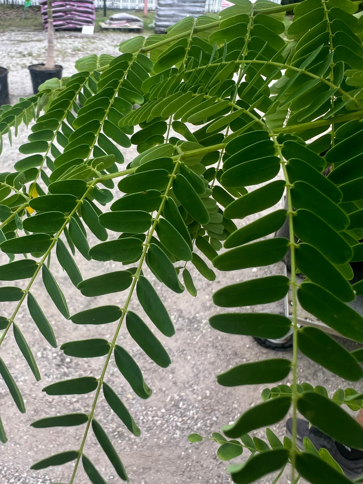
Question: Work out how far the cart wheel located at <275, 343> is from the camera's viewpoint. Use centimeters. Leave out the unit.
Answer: 280.4

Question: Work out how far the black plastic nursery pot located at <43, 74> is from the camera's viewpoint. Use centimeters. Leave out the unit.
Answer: 496.1

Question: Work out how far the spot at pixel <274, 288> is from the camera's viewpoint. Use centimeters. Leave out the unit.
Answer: 98.8

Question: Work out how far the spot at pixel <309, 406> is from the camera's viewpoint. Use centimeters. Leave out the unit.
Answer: 91.9

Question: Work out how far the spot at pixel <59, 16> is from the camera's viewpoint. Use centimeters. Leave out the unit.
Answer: 655.2

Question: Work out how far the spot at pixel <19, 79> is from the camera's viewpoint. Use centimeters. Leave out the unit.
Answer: 571.3

